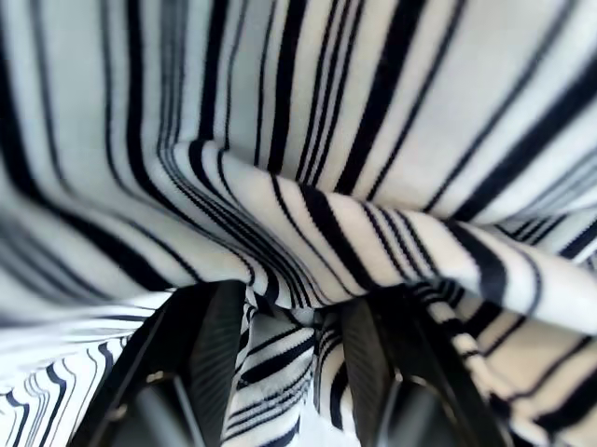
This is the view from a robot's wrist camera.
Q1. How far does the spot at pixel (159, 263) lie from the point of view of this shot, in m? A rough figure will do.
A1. Estimated at 0.06m.

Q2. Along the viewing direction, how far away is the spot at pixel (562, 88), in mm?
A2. Maybe 49mm.

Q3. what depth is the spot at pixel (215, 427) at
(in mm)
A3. Roughly 65mm from the viewpoint.

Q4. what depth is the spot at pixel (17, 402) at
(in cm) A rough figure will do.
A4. Somewhere near 11cm.

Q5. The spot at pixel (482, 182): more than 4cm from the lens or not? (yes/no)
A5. Yes.

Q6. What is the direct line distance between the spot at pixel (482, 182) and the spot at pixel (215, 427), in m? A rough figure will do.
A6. Around 0.08m.

